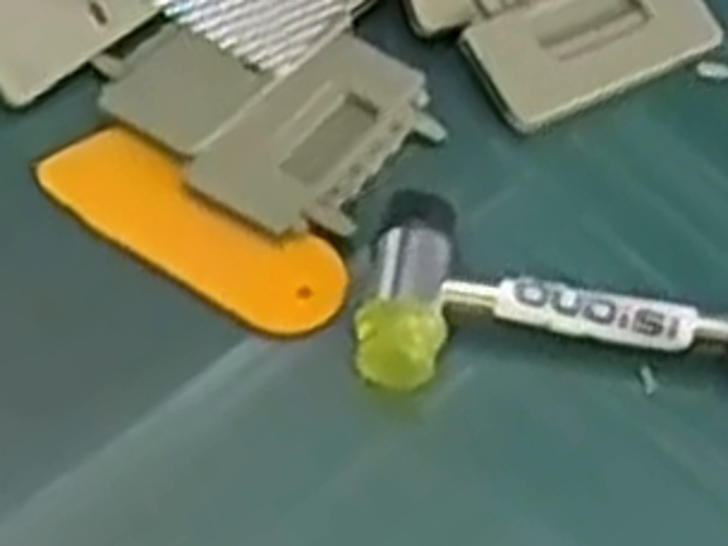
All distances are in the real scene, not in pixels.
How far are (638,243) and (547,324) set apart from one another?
429 millimetres

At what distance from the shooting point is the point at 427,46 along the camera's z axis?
644 mm

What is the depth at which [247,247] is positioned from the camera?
58.7 centimetres

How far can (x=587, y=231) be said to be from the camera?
39.36 inches

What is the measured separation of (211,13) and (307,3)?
0.034 m

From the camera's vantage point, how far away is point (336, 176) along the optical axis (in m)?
0.598

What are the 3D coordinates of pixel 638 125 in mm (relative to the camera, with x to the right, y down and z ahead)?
(139, -75, 935)

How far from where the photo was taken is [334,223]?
1.934 ft

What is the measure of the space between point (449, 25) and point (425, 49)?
0.044 ft

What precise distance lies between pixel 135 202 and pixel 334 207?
6.3 cm

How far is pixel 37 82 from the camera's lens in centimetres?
61.9

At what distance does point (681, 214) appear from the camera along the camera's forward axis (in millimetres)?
945

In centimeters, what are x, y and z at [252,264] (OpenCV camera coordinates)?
(-3.4, -0.3, 58.5)

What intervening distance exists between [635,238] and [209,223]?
1.414 feet

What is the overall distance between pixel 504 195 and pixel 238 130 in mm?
446

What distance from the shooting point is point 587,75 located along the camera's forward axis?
62.7cm

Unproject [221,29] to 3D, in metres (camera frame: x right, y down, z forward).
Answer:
(-0.045, -0.077, 0.594)

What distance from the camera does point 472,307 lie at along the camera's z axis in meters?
0.561
